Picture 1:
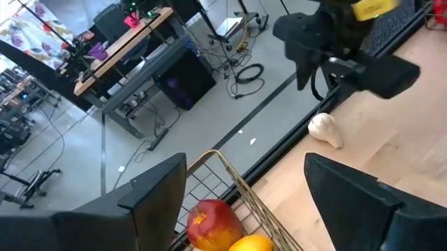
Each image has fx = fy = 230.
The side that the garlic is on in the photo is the right.
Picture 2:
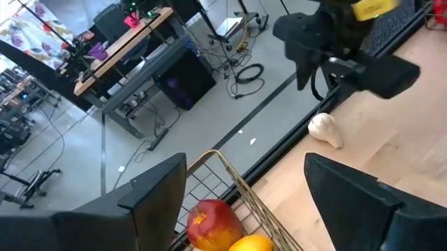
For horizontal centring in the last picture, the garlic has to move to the left.
